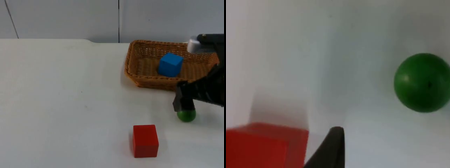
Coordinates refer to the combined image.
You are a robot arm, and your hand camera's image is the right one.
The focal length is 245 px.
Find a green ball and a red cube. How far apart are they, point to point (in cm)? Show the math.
Green ball: pixel (424, 83), depth ≈ 17.7 cm
Red cube: pixel (266, 145), depth ≈ 17.2 cm
Difference in the image plane ≈ 11.9 cm
Depth difference = 17.7 - 17.2 = 0.5 cm
Total distance = sqrt(difference in the image plane^2 + depth difference^2) = sqrt(11.9^2 + 0.5^2) = 11.9 cm
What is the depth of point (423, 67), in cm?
18.1
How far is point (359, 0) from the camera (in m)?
0.225
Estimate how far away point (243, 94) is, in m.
0.225
